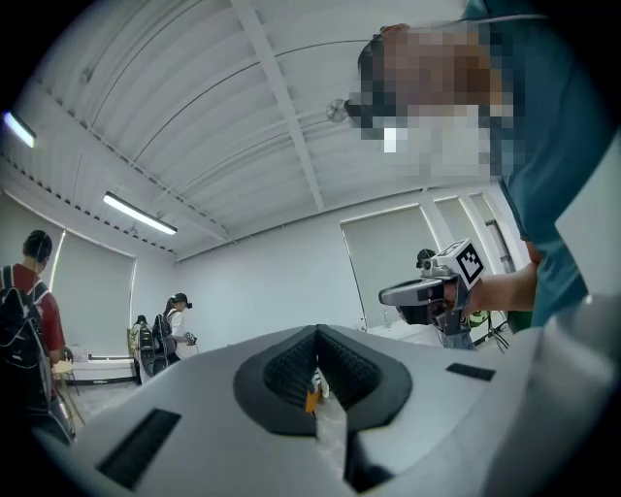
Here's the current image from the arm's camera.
Query: Point 242,236 closer than point 368,149?
A) No B) Yes
Result: A
Query: How far is point 358,274 from me, looking through this camera?
A) 4.67 m B) 1.00 m C) 2.16 m
Result: C
Query: what depth is point 324,267 at
A) 0.45 m B) 0.21 m C) 0.99 m D) 2.17 m
Result: D
Query: I'm checking: point 273,311 further than 1 m from the camera?
A) Yes B) No
Result: A
Query: Could you check if point 309,175 is closer to the camera than 4 m?
A) Yes B) No
Result: A
Query: Measure how far point 324,267 and point 353,279 are from each other.
A) 0.46 m B) 0.25 m
Result: A
Query: How far do you reckon point 242,236 is from point 368,149?
A) 2.44 m B) 1.66 m
Result: A
Query: Please compute the straight-line distance between point 358,274 and point 309,175.
A) 3.38 m B) 1.56 m
Result: B
